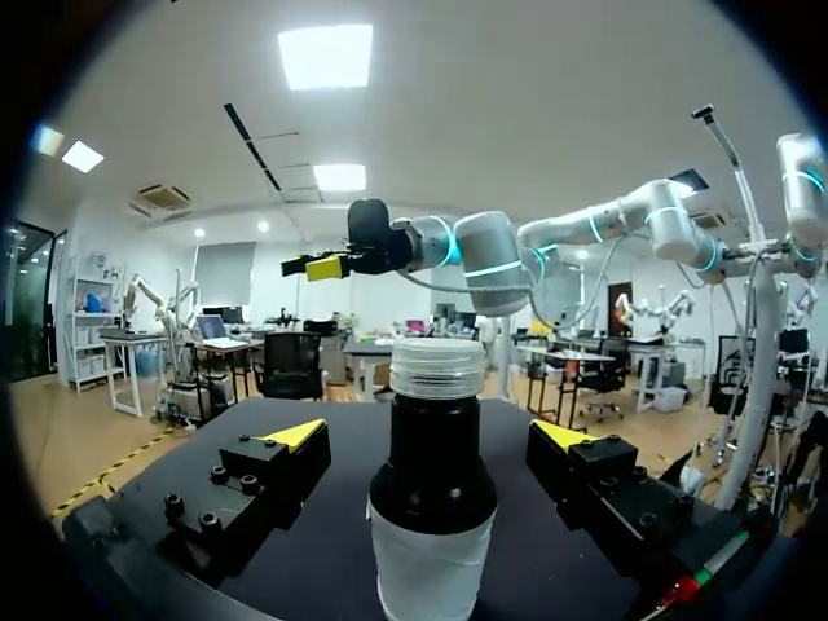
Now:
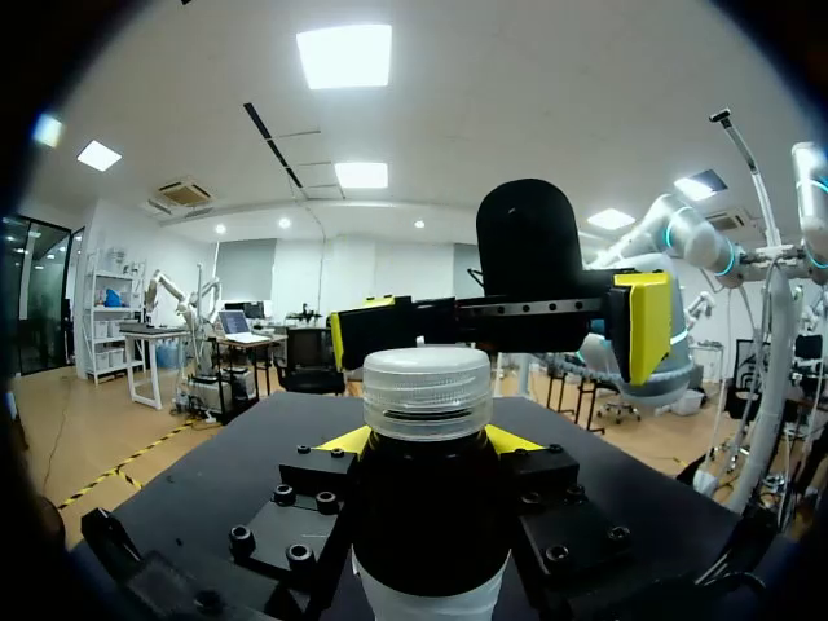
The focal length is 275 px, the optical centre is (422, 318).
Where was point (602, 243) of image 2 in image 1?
[580, 242]
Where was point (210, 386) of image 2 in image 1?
[189, 392]
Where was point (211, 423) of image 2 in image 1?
[191, 431]
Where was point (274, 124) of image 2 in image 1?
[254, 126]
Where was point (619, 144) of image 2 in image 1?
[598, 144]
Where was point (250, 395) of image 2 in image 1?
[229, 401]
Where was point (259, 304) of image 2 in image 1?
[238, 309]
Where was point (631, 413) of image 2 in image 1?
[614, 411]
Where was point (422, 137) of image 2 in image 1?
[400, 139]
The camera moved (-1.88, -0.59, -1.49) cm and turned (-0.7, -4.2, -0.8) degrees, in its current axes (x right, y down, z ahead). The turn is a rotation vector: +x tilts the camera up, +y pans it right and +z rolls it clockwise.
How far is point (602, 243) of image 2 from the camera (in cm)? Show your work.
Same point in image 1: (580, 242)
Lens distortion: too large to triangulate
Depth by eye: about 327.1 cm
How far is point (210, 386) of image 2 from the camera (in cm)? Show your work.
Same point in image 1: (189, 392)
Lens distortion: too large to triangulate
Depth by eye: about 152.4 cm
